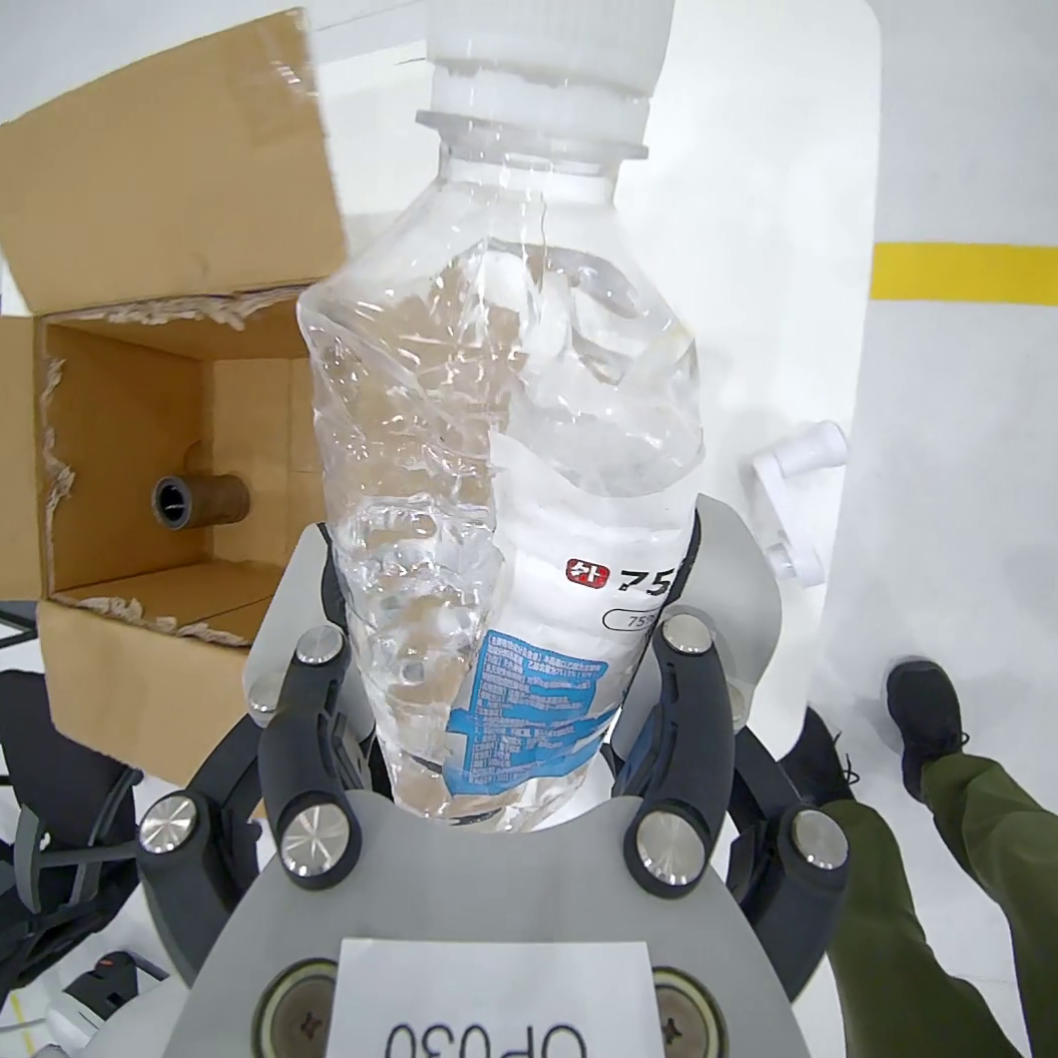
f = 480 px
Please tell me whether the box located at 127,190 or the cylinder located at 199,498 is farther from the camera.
The cylinder

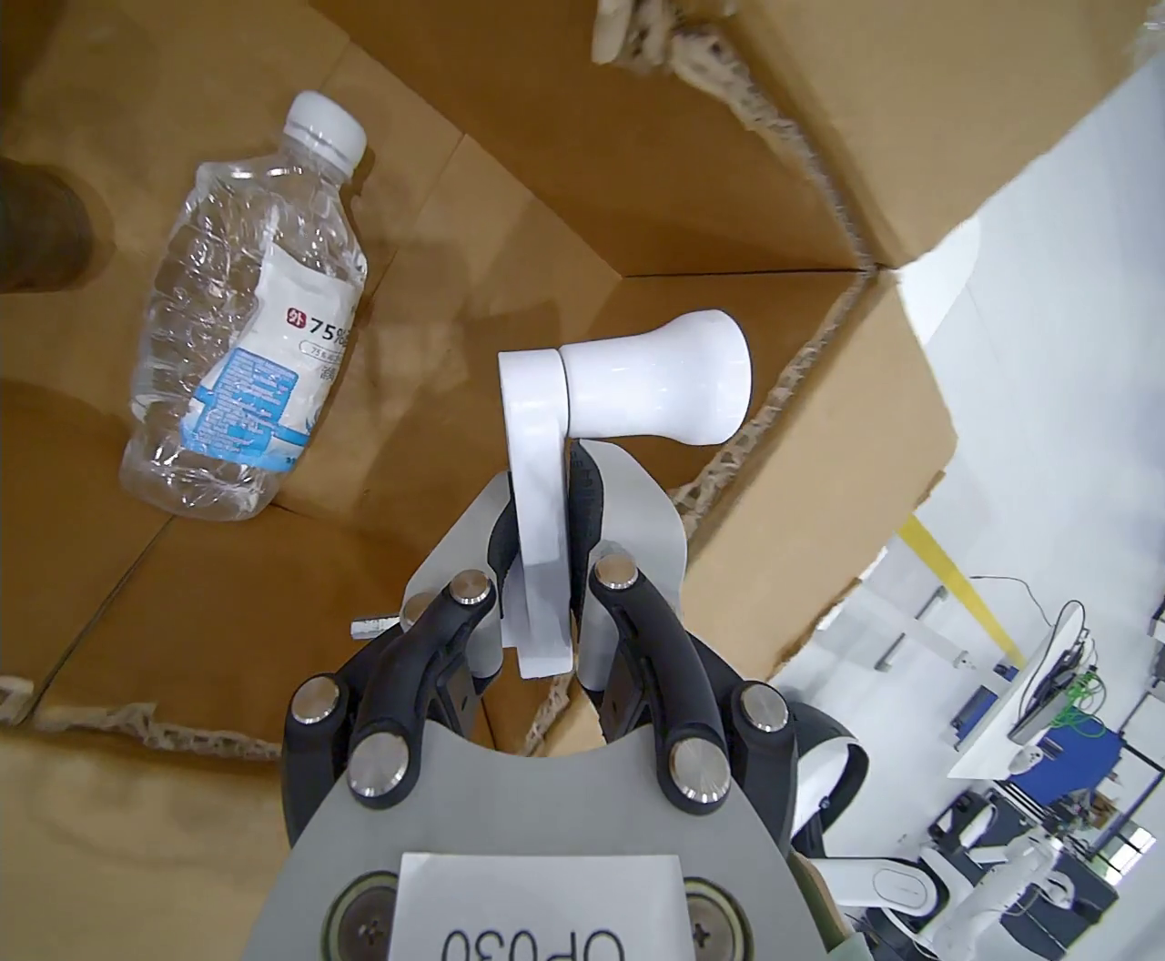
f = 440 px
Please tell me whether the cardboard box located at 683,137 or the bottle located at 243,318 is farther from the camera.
The bottle

